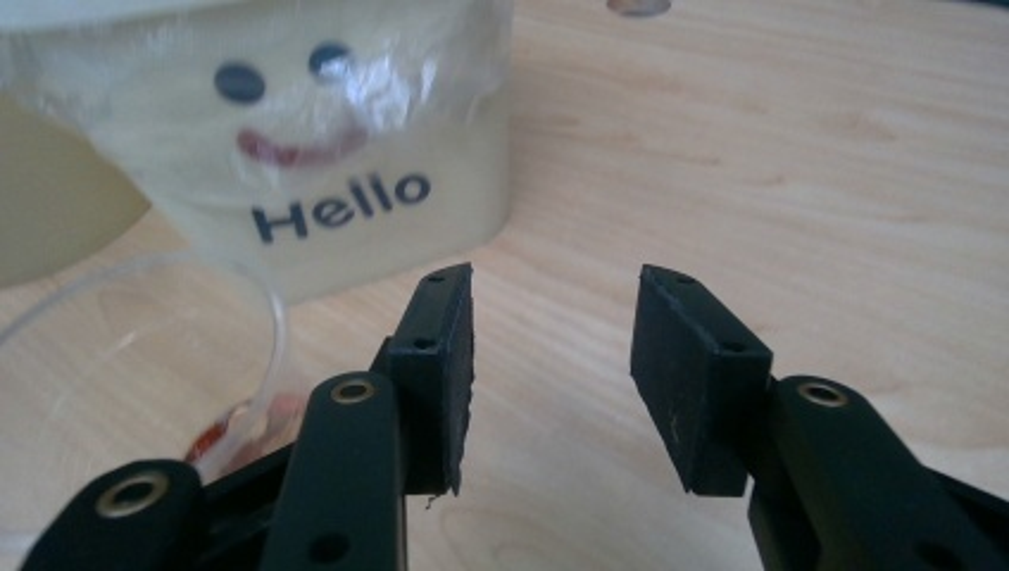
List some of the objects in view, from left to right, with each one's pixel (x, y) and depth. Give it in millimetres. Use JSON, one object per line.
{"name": "beige round container", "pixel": [60, 203], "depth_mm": 259}
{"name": "clear plastic cup", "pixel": [179, 355], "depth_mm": 224}
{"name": "cream container with smiley", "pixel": [320, 146], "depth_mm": 178}

